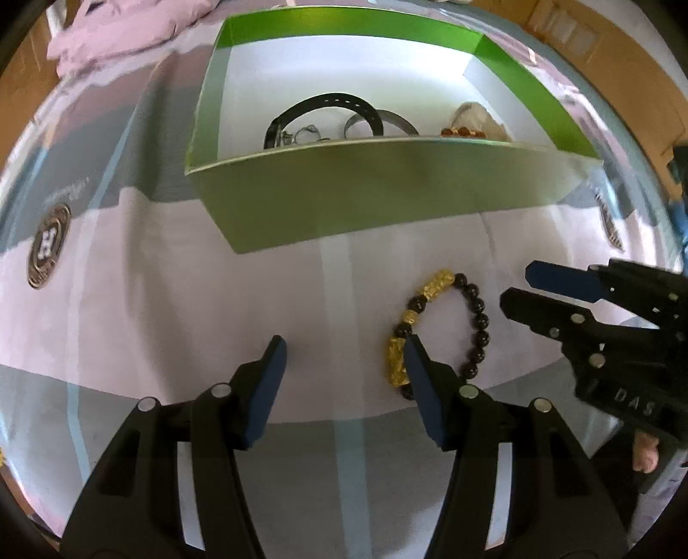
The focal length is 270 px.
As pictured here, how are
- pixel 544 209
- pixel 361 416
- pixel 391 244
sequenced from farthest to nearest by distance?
pixel 544 209, pixel 391 244, pixel 361 416

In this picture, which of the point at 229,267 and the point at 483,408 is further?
the point at 229,267

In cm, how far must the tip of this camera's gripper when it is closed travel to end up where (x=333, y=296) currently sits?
2.4

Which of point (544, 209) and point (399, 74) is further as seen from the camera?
point (399, 74)

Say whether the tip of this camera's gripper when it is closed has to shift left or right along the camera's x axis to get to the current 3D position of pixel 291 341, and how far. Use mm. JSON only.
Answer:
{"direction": "left", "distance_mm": 26}

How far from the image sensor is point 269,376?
0.092 meters

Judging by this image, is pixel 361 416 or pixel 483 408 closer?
pixel 483 408

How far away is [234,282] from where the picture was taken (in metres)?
0.130

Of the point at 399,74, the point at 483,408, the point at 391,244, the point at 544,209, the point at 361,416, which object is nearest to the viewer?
the point at 483,408

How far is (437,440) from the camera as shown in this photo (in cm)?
6.6

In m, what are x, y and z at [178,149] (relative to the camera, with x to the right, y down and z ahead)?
(-0.125, -0.093, 0.154)

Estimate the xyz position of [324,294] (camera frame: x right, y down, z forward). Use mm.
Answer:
(-10, 11, 134)

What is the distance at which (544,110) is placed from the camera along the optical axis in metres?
0.155

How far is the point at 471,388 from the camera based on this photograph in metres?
0.074

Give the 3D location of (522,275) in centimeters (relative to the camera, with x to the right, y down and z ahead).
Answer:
(12.3, 0.1, 15.3)

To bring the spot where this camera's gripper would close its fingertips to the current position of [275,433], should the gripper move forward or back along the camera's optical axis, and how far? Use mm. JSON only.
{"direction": "back", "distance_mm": 22}

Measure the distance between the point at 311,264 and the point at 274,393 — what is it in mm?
69

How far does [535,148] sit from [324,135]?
0.449ft

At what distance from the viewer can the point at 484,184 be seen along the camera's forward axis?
0.414ft

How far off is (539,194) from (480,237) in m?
0.066

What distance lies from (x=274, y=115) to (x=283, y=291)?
0.449 feet

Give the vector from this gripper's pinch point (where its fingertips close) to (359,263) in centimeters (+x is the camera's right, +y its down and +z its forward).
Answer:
(0.8, -4.0, 1.1)

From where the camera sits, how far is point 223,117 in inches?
6.61

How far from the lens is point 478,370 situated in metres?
0.130

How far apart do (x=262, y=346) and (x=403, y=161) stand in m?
0.105

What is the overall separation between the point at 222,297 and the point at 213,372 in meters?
0.039

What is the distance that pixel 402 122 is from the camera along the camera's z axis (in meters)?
0.177
